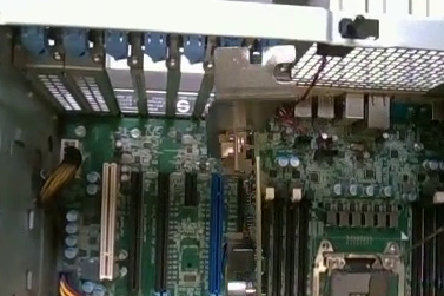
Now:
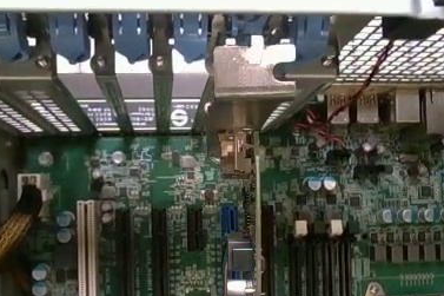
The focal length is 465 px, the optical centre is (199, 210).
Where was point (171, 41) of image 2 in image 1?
[181, 49]
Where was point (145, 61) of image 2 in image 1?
[163, 62]
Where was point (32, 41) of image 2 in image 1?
[91, 44]
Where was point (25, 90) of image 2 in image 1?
[81, 76]
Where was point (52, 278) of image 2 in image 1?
[80, 222]
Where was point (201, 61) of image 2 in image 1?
[200, 64]
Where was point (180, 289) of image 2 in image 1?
[177, 236]
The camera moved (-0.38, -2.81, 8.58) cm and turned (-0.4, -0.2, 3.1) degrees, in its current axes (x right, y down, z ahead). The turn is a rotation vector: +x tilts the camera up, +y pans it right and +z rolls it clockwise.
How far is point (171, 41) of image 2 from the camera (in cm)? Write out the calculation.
In image 1: (181, 49)
Lens distortion: small
Without the rotation = (181, 49) rotated by (0.4, 0.2, -3.1) degrees = (174, 47)
Parallax in y = 47 - 41 = 6 px, too small to triangulate
Depth ≈ 15.9 cm
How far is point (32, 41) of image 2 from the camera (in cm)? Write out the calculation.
In image 1: (91, 44)
Lens distortion: small
Without the rotation = (91, 44) rotated by (0.4, 0.2, -3.1) degrees = (84, 47)
Parallax in x = 84 - 32 = 52 px
Pixels from centre = 84 - 199 = -115 px
Depth = (focal length × move right - pixels from centre × move ahead) / parallax = (465 × (-0.38) - (-115) × 8.58) / 52 = (-176.7 - (-986.7)) / 52 = 810 / 52 = 15.6 cm
